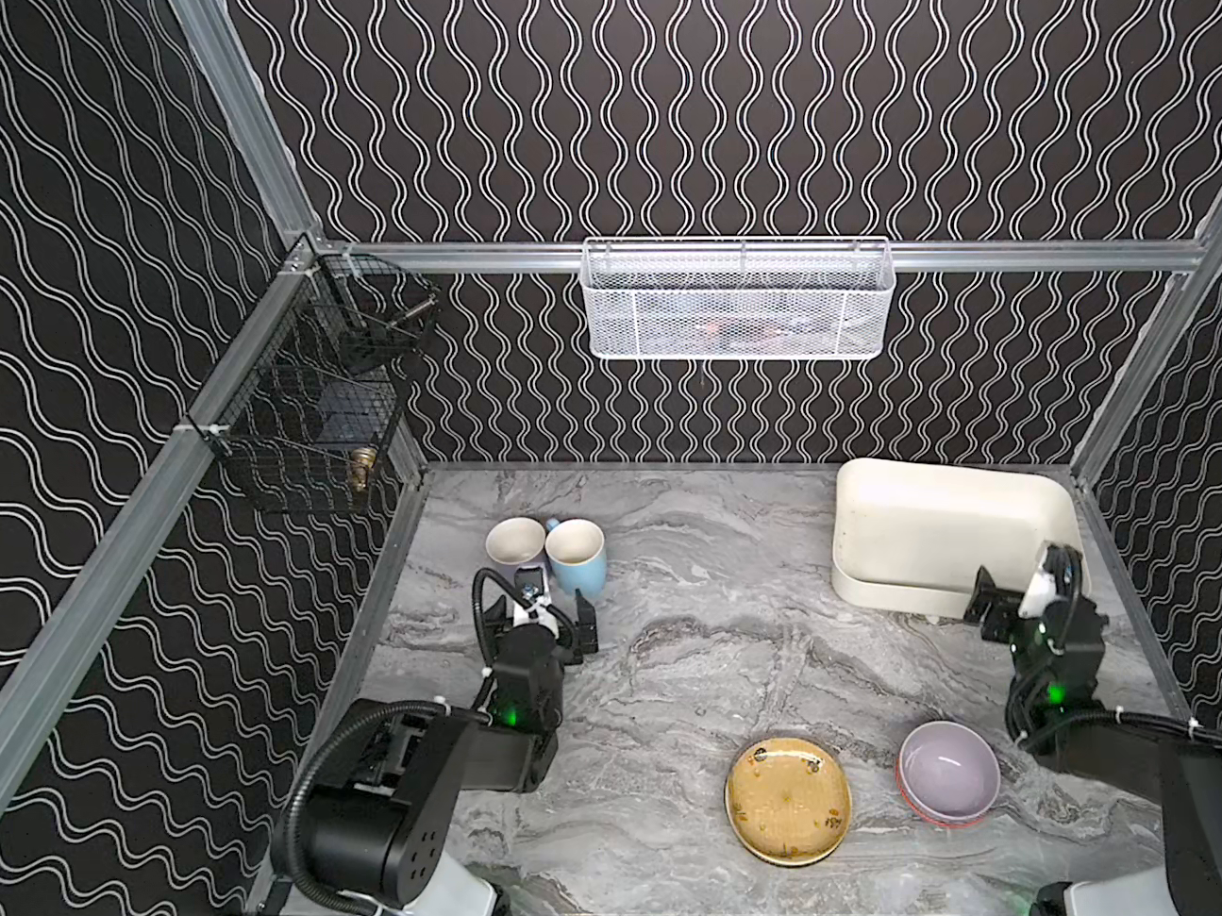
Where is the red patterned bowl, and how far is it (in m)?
(917, 808), 0.803 m
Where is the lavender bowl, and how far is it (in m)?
(948, 771), 0.857 m
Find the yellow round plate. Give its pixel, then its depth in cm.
(789, 801), 84.7 cm
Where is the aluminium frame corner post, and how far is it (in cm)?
(272, 158), 83.6 cm
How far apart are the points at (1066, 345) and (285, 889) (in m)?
1.277
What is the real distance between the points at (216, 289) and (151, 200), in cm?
11.1
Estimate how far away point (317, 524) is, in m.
0.981
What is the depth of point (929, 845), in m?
0.845
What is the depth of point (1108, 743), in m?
0.610
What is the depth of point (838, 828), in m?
0.823
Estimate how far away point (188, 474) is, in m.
0.692
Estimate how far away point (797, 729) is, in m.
0.931
